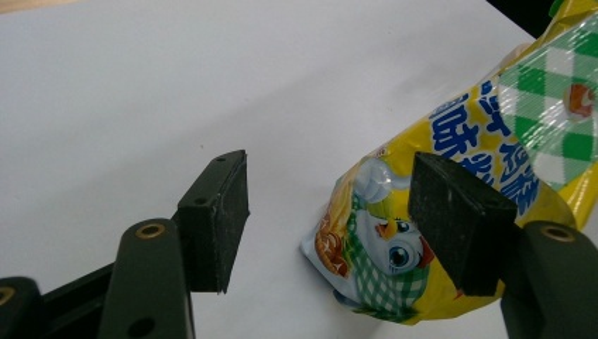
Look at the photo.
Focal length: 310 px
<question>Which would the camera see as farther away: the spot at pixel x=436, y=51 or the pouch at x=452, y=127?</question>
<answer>The spot at pixel x=436, y=51.</answer>
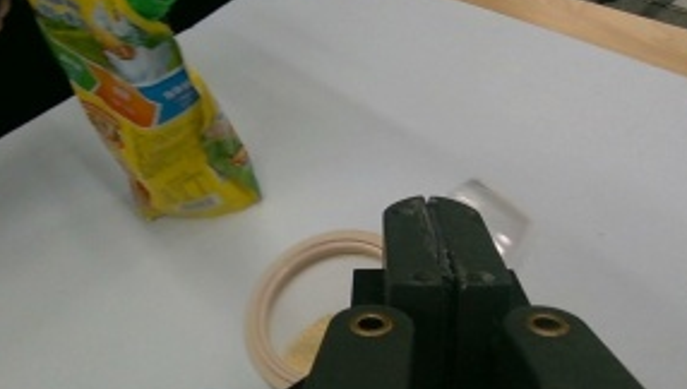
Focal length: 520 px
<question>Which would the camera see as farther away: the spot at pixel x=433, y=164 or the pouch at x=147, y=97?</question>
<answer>The spot at pixel x=433, y=164.</answer>
